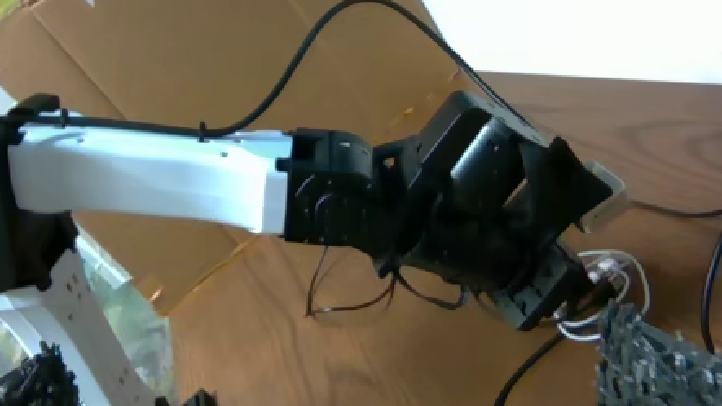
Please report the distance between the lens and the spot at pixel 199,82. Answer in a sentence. Seen from the camera, the spot at pixel 199,82 lies at a depth of 95.6 cm.
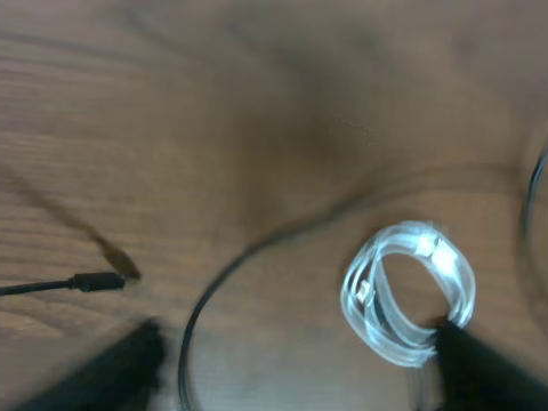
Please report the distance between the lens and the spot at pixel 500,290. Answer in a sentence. Seen from the camera, the spot at pixel 500,290 lies at a depth of 25.9 cm.
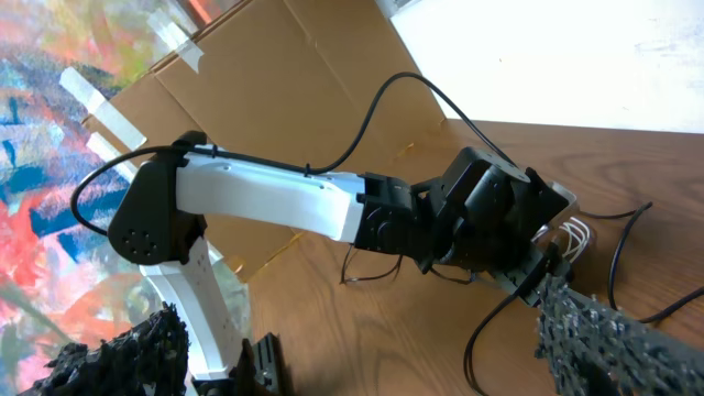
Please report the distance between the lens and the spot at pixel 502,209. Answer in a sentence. Seen from the camera, the spot at pixel 502,209 lies at a depth of 34.7 cm.
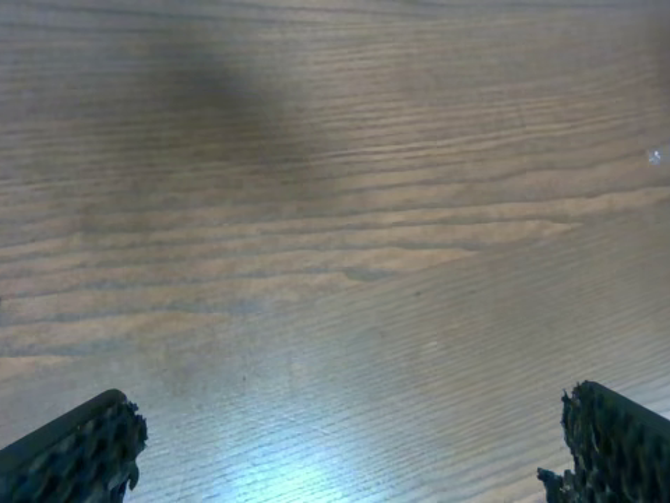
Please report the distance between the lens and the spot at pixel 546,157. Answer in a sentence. Seen from the camera, the spot at pixel 546,157 lies at a depth of 36.7 cm.
